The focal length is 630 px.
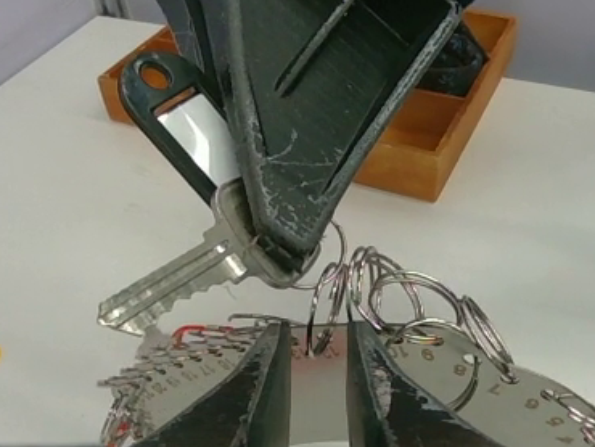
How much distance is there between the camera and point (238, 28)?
0.139m

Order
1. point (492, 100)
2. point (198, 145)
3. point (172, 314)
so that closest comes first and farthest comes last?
point (198, 145)
point (172, 314)
point (492, 100)

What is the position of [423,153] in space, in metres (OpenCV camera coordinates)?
(0.100, -0.055, 0.498)

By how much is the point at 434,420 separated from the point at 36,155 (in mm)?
610

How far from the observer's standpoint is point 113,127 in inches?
25.49

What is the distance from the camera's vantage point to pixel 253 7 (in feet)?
0.481

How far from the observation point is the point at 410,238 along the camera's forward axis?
0.498 m

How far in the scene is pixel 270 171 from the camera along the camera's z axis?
0.133 meters

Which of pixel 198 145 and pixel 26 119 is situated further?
pixel 26 119

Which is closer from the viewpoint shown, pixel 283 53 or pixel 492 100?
pixel 283 53

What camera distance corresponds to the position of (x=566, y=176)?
54.0 centimetres

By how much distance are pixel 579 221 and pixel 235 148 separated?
43.4 centimetres

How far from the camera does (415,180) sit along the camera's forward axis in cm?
51.9

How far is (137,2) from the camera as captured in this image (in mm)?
876

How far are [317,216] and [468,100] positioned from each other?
451 millimetres

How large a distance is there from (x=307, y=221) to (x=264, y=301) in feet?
1.092

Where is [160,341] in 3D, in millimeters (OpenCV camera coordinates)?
(-96, 83, 440)

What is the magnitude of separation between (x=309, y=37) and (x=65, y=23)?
0.771m

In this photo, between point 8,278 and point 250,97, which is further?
point 8,278

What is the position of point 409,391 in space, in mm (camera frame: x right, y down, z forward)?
(18, 27, 98)

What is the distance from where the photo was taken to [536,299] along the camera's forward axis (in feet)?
1.454

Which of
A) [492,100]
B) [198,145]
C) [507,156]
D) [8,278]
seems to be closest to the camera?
[198,145]
